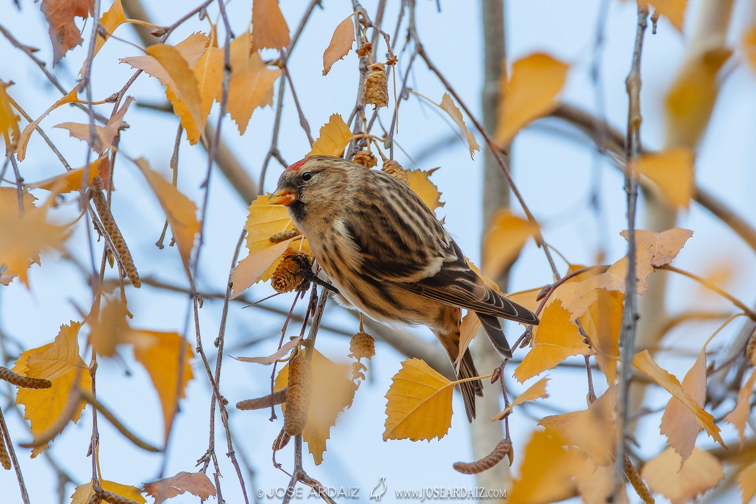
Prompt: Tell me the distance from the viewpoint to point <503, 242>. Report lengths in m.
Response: Around 0.275 m.

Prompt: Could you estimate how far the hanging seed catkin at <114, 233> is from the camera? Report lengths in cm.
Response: Around 31.9 cm.

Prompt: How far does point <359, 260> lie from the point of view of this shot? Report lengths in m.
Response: Around 0.452 m.

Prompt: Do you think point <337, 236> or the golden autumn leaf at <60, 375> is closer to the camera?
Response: The golden autumn leaf at <60, 375>.

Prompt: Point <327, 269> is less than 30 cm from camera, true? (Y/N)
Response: N.

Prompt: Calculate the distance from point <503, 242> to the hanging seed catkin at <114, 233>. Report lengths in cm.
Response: Around 11.7 cm.

